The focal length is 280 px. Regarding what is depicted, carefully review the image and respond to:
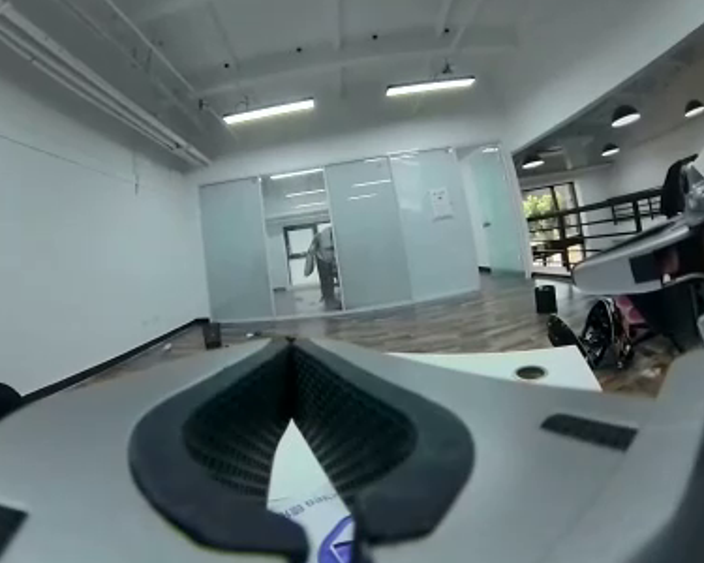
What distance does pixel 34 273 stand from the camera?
141.8cm

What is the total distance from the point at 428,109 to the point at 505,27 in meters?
1.862

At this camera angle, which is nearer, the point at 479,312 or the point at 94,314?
the point at 94,314

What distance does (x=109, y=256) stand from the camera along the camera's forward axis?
231.3 cm

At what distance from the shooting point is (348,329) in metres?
3.755

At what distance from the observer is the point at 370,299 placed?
4486 millimetres

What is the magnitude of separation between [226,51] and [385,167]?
2968 mm

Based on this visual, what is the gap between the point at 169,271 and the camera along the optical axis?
3.439 m

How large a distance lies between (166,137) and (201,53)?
1.238 metres

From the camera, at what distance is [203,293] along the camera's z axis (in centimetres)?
434.1

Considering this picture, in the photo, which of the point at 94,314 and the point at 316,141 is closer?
the point at 94,314

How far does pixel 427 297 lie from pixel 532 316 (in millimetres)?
1669

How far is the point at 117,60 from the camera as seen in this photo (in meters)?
1.738

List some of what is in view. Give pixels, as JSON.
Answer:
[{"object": "pack", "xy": [325, 556]}]

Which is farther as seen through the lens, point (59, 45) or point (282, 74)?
point (282, 74)

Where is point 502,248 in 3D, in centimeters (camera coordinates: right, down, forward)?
(267.5, -47.9, 494.8)

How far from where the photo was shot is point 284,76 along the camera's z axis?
10.240 feet

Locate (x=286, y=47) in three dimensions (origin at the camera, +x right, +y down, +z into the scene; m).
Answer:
(-0.756, -3.077, 2.846)
